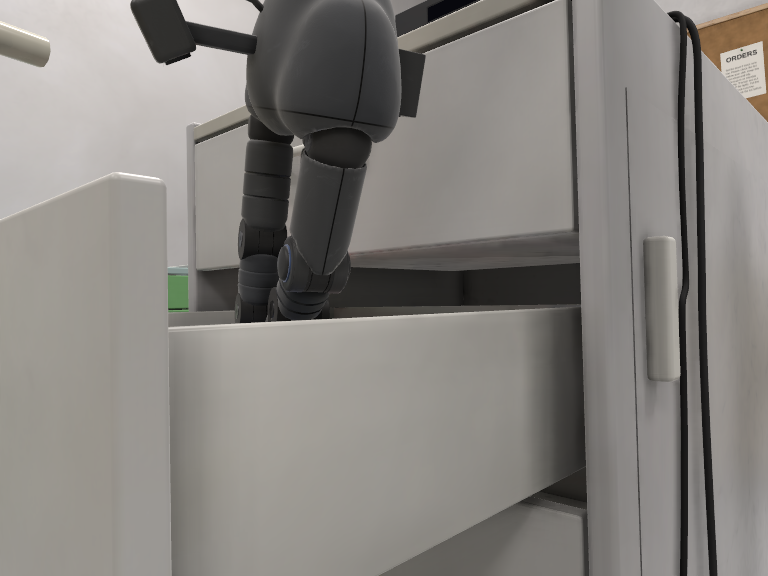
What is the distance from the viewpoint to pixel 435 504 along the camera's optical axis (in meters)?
0.30

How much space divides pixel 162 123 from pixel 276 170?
2.05 metres

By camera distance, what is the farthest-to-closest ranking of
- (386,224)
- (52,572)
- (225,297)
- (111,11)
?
(111,11) > (225,297) > (386,224) > (52,572)

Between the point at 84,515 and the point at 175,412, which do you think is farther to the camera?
the point at 175,412

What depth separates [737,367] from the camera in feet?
1.93

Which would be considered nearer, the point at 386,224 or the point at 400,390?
the point at 400,390

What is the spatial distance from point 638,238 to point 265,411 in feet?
0.96

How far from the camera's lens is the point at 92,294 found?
170 mm

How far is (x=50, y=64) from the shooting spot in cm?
185.7

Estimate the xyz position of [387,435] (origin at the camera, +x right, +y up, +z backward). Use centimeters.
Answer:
(0.2, -7.0, -27.2)

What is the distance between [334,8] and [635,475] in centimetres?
33.5

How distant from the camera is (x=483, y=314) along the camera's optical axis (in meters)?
0.34

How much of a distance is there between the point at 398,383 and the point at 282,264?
0.262ft

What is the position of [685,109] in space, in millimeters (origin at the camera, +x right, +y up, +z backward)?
(256, 152, -488)

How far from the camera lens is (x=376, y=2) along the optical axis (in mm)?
242

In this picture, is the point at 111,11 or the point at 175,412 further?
the point at 111,11

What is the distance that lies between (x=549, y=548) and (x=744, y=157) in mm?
512

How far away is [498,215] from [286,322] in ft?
0.74

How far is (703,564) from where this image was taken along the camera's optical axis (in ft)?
1.58

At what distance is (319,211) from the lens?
252 mm

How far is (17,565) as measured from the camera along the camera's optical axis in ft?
0.72

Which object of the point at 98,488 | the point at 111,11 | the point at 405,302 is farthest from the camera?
the point at 111,11

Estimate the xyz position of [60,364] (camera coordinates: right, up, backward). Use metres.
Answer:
(-0.106, -0.025, -0.189)
